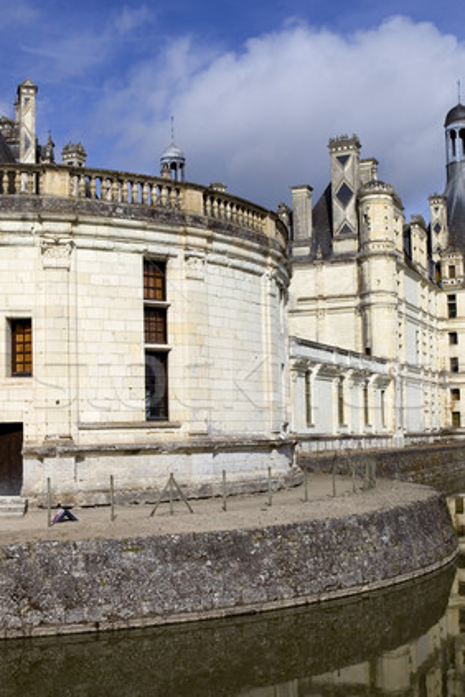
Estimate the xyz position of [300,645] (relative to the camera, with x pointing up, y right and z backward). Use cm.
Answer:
(-410, 95, -1143)

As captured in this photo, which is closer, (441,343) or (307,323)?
(307,323)

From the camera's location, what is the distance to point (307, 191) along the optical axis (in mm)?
46109

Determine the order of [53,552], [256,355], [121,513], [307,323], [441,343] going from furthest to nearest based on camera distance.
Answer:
[441,343], [307,323], [256,355], [121,513], [53,552]

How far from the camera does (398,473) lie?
32.0m

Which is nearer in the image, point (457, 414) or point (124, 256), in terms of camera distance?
point (124, 256)

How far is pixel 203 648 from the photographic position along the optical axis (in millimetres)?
11128

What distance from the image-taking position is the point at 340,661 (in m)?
11.0

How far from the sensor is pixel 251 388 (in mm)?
19493

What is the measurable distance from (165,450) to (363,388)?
22.8m

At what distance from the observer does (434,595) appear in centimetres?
1450

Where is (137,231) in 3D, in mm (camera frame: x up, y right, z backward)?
(2415, -1954, -17454)

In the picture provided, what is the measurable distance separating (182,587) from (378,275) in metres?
33.5

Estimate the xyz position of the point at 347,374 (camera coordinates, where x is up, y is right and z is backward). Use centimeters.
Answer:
(-114, 495, -3596)

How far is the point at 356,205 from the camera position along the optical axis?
149 feet

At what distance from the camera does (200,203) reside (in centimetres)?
1847

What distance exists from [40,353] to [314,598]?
7075 millimetres

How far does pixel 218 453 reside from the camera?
59.8ft

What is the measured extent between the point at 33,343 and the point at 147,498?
12.4 ft

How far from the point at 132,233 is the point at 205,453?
4.88 metres

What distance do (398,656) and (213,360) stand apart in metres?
8.57

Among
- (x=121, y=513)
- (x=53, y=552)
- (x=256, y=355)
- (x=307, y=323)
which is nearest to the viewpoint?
(x=53, y=552)

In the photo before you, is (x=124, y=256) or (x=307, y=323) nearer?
(x=124, y=256)
